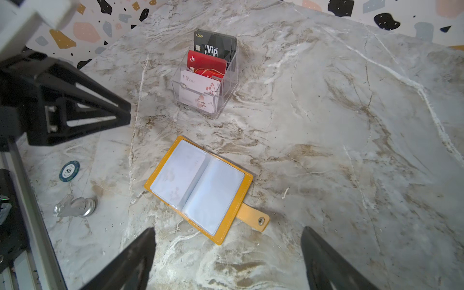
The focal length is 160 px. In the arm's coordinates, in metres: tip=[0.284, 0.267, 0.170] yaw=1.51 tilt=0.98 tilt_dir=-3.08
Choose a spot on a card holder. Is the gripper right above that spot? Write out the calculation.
Card holder: pixel (199, 183)
Where the gripper would land: (246, 236)
Offset right in the image ≈ -0.070 m
Offset up in the image ≈ 0.070 m
Image right, in the arm's axes = (cos(yaw), sin(yaw)) = (cos(1.51), sin(1.51)) = (0.061, 0.998)
Image up, in the arm's axes = (-sin(yaw), cos(yaw)) = (-0.998, 0.061)
Move = offset right · image right + offset up · image up = -0.070 · (0.061, 0.998) + 0.070 · (-0.998, 0.061) = (-0.074, -0.066) m
Goal = tip + move = (0.284, 0.267) + (-0.074, -0.066) = (0.210, 0.201) m
Length of the move = √((-0.074)² + (-0.066)²) = 0.099 m
Lined up (within 0.02 m)? 0.099 ≥ 0.02, so no
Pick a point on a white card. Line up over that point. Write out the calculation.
White card: pixel (195, 82)
Where the gripper would land: (246, 236)
Offset right in the image ≈ -0.079 m
Offset up in the image ≈ 0.242 m
Image right, in the arm's axes = (cos(yaw), sin(yaw)) = (cos(1.51), sin(1.51)) = (0.061, 0.998)
Image up, in the arm's axes = (-sin(yaw), cos(yaw)) = (-0.998, 0.061)
Move = offset right · image right + offset up · image up = -0.079 · (0.061, 0.998) + 0.242 · (-0.998, 0.061) = (-0.246, -0.064) m
Goal = tip + move = (0.284, 0.267) + (-0.246, -0.064) = (0.038, 0.203) m
Length of the move = √((-0.246)² + (-0.064)²) = 0.254 m
Lined up to begin with (within 0.02 m)? 0.254 ≥ 0.02, so no
